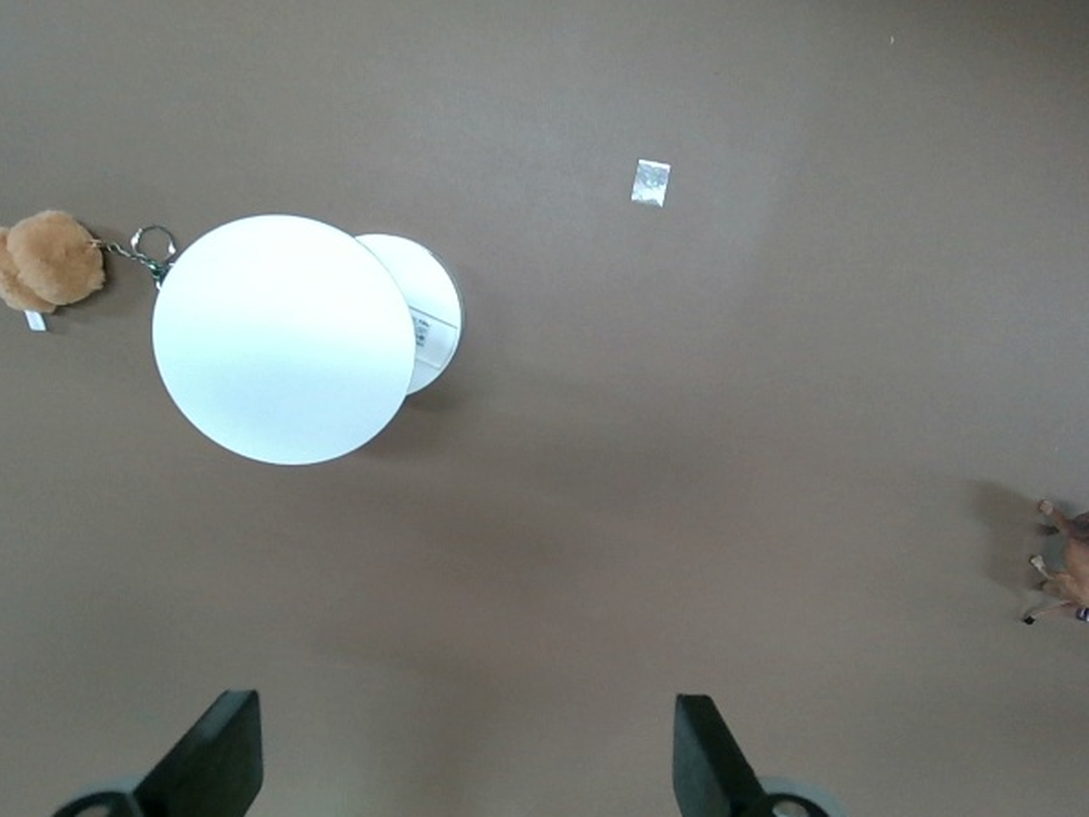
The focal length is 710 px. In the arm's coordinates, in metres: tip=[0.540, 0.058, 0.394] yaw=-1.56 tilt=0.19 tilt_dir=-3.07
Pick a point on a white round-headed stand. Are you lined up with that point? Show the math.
White round-headed stand: pixel (282, 342)
Spot straight below the gripper: (494, 384)
Gap right in the picture ≈ -0.092 m
Gap up in the picture ≈ 0.063 m
Picture right, in the arm's axes = (cos(yaw), sin(yaw)) = (cos(-1.56), sin(-1.56)) = (0.011, -1.000)
Picture up, in the arm's axes = (-sin(yaw), cos(yaw)) = (1.000, 0.011)
Move = gap right · picture right + gap up · picture up = -0.092 · (0.011, -1.000) + 0.063 · (1.000, 0.011) = (0.062, 0.093) m
Goal = tip + move = (0.540, 0.058) + (0.062, 0.093) = (0.602, 0.151) m
Length of the move = √(0.062² + 0.093²) = 0.112 m
Lined up (within 0.02 m)? 0.112 ≥ 0.02, so no
